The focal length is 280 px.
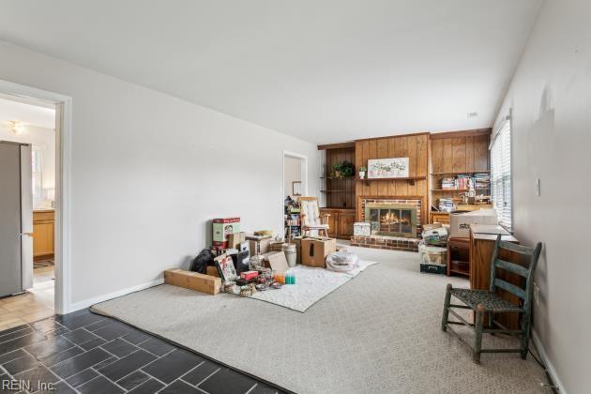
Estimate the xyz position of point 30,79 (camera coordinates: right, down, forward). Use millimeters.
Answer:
(-2434, -1081, 2564)

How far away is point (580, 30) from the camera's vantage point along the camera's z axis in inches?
53.3

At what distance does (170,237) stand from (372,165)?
4.62 meters

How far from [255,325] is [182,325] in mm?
652

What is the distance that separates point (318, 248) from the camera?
14.7ft

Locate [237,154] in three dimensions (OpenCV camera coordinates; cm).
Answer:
(-101, -74, 487)

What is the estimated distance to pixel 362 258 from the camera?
5.12 m

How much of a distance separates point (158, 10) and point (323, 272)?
3560mm

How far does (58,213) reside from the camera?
2.76 meters

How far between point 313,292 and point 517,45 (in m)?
3.16

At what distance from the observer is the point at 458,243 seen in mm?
3801

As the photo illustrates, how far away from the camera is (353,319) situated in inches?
103

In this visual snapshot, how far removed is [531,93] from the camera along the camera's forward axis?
231 centimetres

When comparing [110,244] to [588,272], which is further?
[110,244]

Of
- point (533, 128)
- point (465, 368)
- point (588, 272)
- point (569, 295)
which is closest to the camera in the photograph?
point (588, 272)

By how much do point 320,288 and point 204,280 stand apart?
140 centimetres

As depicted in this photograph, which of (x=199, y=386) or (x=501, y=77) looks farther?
(x=501, y=77)

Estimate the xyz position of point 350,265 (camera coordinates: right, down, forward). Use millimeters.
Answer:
(821, 1031, 4176)

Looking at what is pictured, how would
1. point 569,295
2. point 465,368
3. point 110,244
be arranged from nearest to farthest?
point 569,295 < point 465,368 < point 110,244

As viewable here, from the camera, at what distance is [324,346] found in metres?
2.13

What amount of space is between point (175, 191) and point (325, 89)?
95.5 inches

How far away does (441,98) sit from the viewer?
3902 millimetres

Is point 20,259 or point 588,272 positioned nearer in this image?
point 588,272
